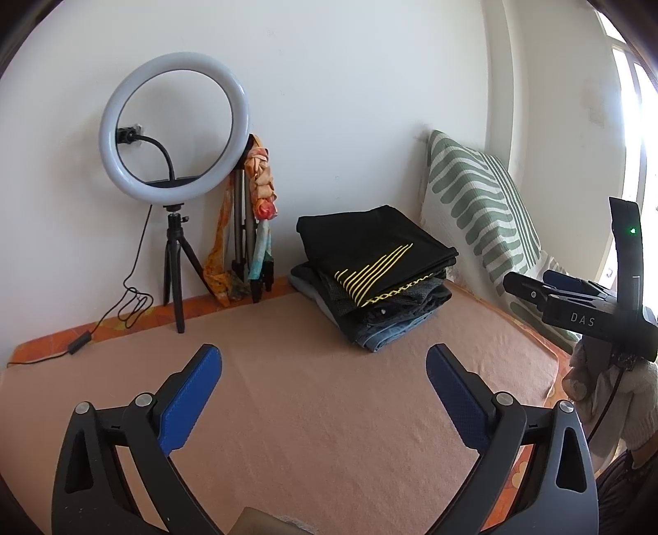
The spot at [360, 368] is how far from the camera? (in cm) 37.4cm
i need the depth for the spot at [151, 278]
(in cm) 42.0cm
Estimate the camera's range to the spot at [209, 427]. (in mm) 252mm
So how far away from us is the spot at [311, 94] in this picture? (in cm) 45.9cm
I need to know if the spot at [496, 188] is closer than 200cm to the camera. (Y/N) Y
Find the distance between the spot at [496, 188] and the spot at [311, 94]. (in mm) 712mm
